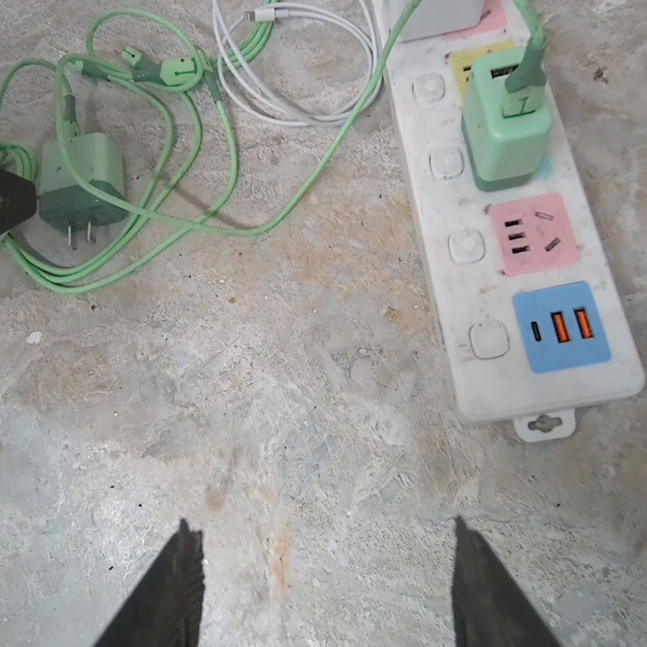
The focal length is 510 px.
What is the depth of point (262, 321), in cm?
27.9
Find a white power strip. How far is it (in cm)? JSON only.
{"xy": [531, 320], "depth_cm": 22.9}
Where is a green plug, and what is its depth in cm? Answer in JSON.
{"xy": [506, 109], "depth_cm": 20.4}
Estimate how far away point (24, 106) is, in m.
0.35
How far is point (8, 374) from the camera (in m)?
0.29
